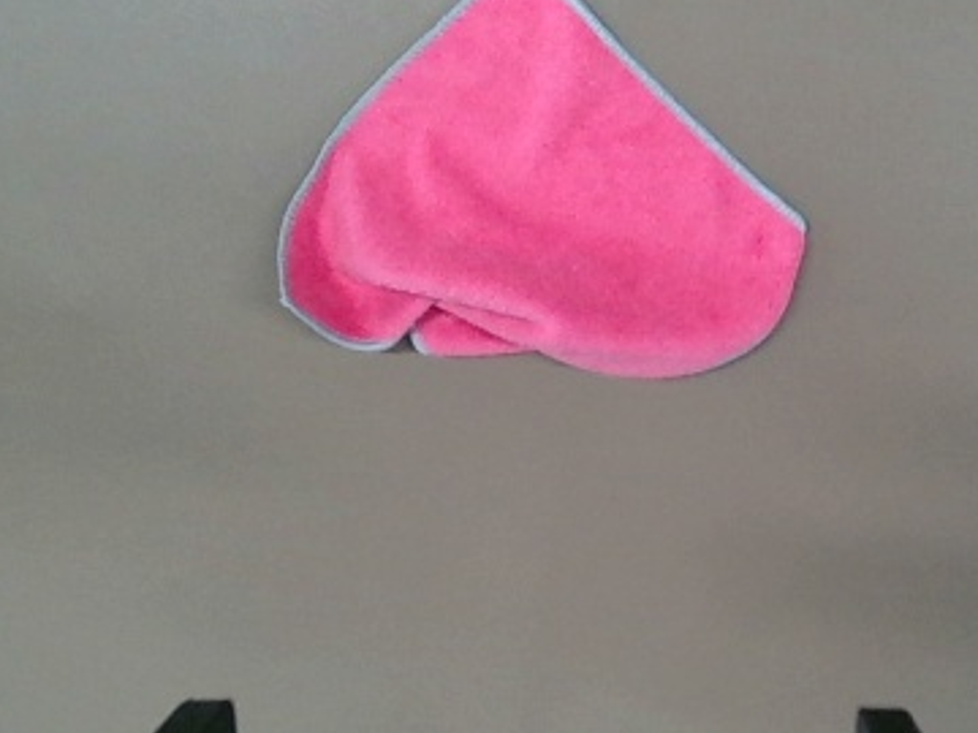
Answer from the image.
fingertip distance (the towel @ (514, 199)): 0.396 m
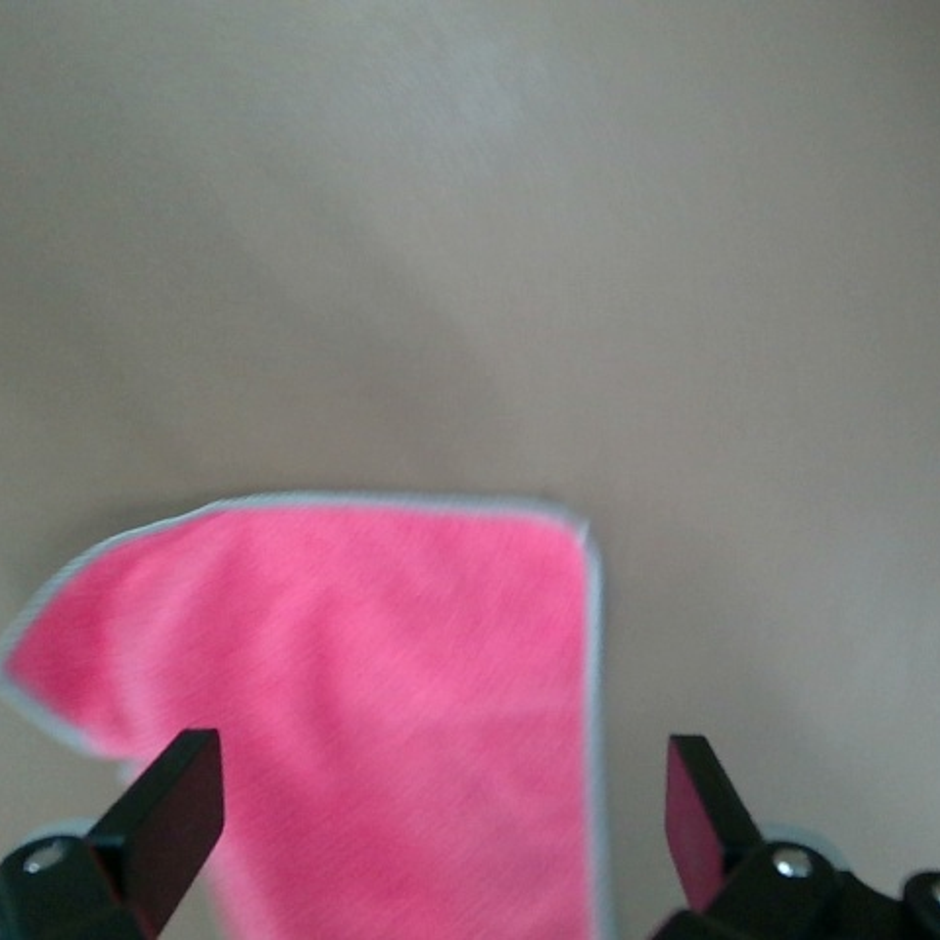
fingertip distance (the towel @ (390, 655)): 0.119 m
